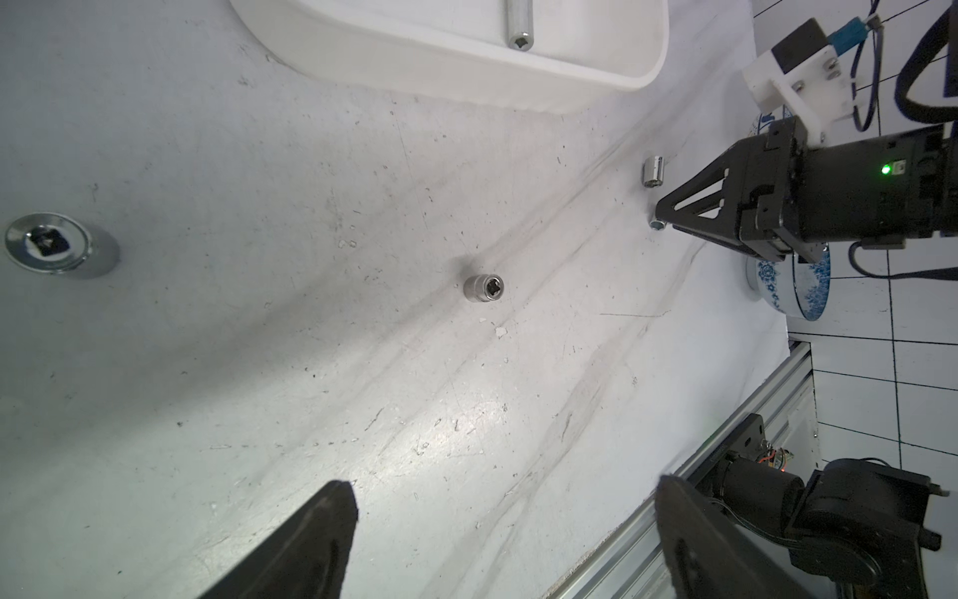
the blue patterned bowl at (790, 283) left/right from fingers: 0.315 meters to the right
the blue patterned bowl distance along gripper axis: 0.261 meters
